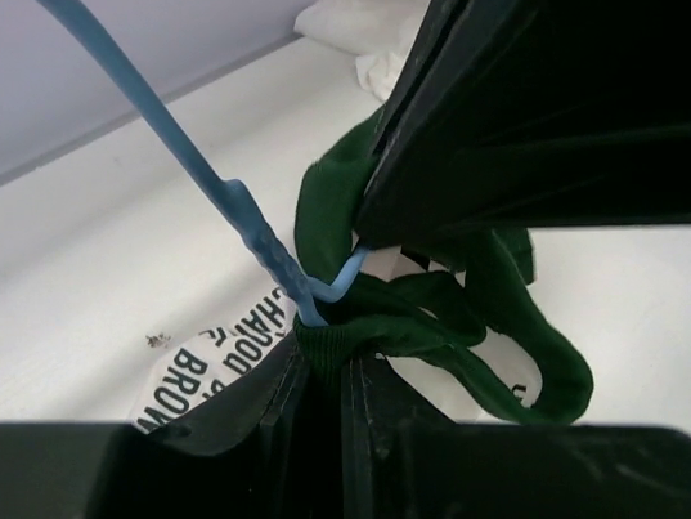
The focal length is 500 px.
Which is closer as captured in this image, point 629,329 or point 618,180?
point 618,180

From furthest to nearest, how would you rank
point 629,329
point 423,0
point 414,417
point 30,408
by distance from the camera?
point 423,0
point 629,329
point 30,408
point 414,417

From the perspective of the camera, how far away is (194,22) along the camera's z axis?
0.606m

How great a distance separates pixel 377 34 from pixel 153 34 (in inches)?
10.96

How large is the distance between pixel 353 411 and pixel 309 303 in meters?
0.034

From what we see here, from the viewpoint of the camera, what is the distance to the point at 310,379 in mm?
111

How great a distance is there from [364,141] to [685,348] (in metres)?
0.455

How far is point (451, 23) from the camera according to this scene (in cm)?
9.7

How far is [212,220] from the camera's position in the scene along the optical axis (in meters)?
0.511

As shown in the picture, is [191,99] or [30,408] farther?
[191,99]

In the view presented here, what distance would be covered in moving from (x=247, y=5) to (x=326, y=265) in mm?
621

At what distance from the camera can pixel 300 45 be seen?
0.688m

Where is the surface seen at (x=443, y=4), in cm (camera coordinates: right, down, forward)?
(1.9, -5.0, 10.0)

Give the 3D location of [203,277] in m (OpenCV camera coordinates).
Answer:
(-0.133, 0.017, 0.472)

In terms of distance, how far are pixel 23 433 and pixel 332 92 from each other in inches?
25.24

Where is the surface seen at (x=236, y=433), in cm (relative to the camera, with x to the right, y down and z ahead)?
(-1.6, 2.5, 7.1)

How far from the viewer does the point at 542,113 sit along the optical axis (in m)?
0.090

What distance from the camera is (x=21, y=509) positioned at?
0.098 feet

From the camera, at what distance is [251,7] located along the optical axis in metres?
0.650

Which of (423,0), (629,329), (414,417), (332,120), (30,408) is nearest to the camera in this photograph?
(414,417)

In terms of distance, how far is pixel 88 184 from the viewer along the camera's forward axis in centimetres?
53.1

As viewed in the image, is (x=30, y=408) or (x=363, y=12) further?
(x=363, y=12)

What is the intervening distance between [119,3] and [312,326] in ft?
1.810
